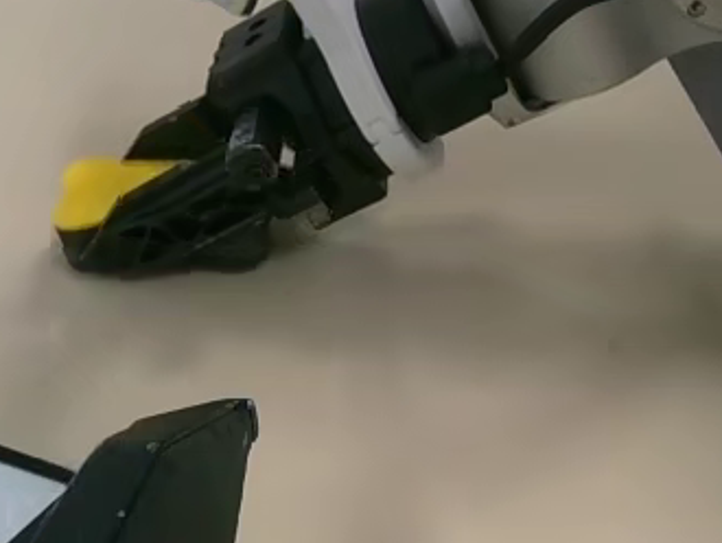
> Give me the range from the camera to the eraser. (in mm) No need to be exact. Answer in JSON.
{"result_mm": 315}
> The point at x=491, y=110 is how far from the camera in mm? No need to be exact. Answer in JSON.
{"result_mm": 273}
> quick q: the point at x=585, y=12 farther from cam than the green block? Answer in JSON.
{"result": null}
